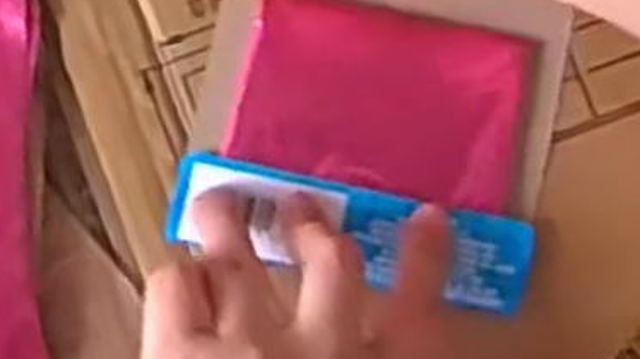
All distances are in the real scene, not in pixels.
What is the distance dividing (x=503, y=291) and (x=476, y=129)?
5.4 centimetres

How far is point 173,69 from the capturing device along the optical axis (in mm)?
432

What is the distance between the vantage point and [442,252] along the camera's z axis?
422 mm

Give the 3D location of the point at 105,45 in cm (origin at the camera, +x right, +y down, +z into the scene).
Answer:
(-7.1, -4.4, 43.1)

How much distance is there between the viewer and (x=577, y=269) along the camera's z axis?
0.43 m

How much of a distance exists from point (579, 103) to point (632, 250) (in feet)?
0.17

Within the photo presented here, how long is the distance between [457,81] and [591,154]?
0.162ft

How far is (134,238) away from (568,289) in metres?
0.14

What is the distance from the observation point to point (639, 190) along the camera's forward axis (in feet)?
1.44

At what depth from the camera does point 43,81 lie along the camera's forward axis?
0.43 metres

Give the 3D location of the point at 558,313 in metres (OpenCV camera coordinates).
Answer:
(0.076, 0.043, 0.433)

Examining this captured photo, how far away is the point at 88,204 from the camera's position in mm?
426

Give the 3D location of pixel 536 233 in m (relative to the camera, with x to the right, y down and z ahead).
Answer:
(0.070, 0.017, 0.436)

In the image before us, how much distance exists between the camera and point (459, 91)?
0.44 m

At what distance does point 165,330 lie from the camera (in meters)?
0.36

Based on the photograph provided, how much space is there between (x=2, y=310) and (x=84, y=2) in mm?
104

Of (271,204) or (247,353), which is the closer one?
(247,353)

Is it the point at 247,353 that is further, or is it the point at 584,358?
the point at 584,358

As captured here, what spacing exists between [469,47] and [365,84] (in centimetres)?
3.6

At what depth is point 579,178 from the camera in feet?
1.44
